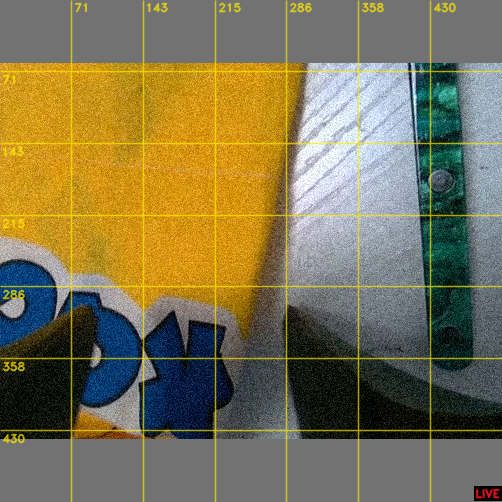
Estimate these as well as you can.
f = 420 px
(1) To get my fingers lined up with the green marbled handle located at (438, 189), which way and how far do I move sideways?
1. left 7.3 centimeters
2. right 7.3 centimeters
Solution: 2
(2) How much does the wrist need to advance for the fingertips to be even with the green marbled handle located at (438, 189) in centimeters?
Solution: 1.3 centimeters
